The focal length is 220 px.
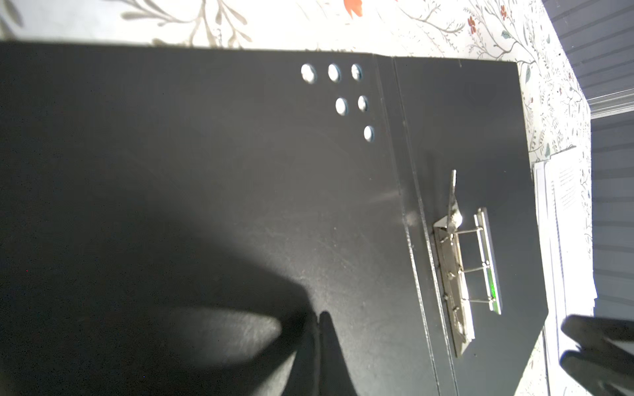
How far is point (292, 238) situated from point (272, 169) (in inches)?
1.09

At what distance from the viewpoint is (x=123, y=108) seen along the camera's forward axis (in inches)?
2.56

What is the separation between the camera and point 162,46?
0.072 metres

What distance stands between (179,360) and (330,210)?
0.074 m

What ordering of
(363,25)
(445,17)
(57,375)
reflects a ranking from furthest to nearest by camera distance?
(445,17) > (363,25) > (57,375)

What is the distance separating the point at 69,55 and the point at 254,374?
0.109 meters

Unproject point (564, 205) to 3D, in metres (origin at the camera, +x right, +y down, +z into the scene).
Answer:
(0.421, 0.012, 0.377)

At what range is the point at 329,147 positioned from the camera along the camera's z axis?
105 millimetres

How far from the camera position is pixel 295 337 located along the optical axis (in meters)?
0.093

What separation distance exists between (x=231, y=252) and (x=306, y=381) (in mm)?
44

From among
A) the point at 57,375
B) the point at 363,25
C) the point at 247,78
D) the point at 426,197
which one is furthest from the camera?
the point at 426,197

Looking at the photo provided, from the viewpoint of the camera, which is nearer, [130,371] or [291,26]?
[130,371]

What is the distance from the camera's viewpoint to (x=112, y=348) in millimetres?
62

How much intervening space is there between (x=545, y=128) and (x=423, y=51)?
1.042 ft

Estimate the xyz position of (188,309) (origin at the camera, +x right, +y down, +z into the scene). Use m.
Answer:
(-0.042, 0.034, 0.072)

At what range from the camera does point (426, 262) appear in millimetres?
145

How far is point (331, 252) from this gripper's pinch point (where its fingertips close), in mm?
30

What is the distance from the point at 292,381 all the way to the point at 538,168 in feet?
1.302

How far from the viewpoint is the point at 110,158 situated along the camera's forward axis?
0.063m

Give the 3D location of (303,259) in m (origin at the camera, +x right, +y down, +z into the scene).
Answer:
(-0.006, 0.025, 0.096)

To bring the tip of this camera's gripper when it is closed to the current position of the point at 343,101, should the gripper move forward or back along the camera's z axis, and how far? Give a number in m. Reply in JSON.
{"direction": "forward", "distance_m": 0.018}

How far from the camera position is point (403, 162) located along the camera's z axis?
0.444 ft

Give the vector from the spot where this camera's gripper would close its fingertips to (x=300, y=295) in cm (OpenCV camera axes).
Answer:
(-0.6, -1.2, 0.0)

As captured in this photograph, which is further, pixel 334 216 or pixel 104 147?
pixel 334 216

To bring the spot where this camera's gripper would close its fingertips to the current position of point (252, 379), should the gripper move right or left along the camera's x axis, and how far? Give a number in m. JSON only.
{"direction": "left", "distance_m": 0.023}

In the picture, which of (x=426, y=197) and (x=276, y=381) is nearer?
(x=276, y=381)

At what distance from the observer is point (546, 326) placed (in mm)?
298
